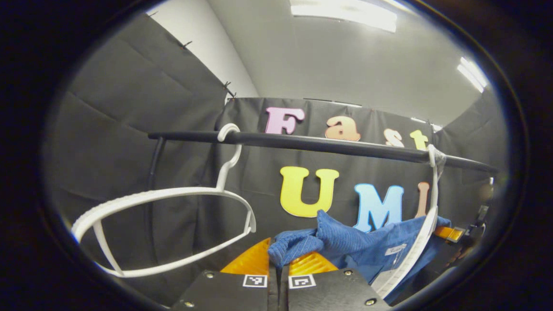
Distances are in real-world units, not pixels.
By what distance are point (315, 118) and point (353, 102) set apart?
6.179ft

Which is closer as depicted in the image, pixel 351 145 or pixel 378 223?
pixel 351 145

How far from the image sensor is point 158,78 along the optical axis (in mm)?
602

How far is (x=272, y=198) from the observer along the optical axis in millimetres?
825

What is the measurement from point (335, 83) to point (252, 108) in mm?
1697

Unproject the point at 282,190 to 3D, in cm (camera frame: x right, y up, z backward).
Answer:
(3.1, -22.7, -83.9)

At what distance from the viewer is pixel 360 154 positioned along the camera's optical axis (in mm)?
160

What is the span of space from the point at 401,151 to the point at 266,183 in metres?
0.79

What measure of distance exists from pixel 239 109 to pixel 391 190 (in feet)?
4.13

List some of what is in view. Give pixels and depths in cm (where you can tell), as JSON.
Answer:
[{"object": "black rail", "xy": [322, 144], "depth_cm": 16.9}, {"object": "black upright post", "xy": [152, 176], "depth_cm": 22.9}, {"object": "thin white hanger", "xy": [425, 226]}, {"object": "blue ribbed garment", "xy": [351, 240]}]

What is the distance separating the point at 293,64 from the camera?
1926 mm

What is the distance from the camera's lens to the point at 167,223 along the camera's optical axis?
0.64 metres

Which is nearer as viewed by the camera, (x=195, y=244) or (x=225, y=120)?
(x=195, y=244)

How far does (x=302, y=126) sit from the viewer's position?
1.03 meters

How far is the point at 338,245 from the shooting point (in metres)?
0.11

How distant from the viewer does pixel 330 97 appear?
7.948 ft

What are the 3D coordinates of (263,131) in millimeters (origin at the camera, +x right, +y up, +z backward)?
(-91, 189, -1048)

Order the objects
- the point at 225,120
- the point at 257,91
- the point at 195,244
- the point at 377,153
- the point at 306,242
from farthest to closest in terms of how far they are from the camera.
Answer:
the point at 257,91
the point at 225,120
the point at 195,244
the point at 377,153
the point at 306,242
